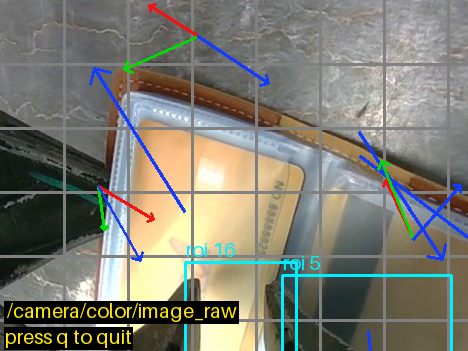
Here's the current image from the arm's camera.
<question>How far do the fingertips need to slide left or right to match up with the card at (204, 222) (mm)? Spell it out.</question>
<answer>Left: eight millimetres.</answer>
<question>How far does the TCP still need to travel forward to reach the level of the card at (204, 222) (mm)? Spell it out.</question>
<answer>Fifteen millimetres.</answer>
